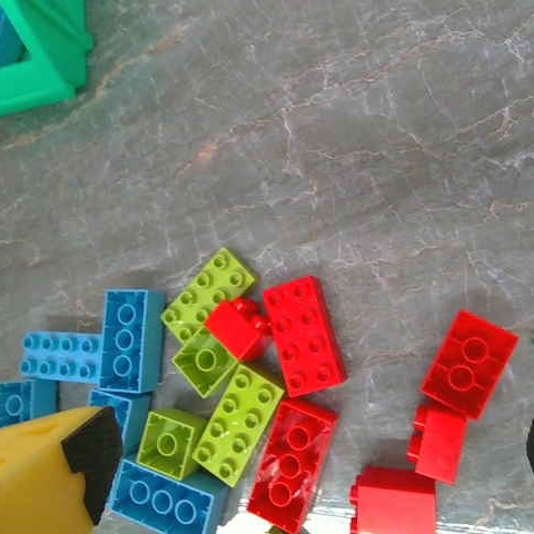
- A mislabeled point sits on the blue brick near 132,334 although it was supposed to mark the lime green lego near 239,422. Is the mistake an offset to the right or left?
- left
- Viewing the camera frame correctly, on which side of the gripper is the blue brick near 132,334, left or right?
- left
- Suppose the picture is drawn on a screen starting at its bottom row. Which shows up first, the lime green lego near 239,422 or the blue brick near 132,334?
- the lime green lego
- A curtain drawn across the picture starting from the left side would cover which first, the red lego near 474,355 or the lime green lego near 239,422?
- the lime green lego
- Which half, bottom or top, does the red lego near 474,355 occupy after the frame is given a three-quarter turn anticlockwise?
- bottom
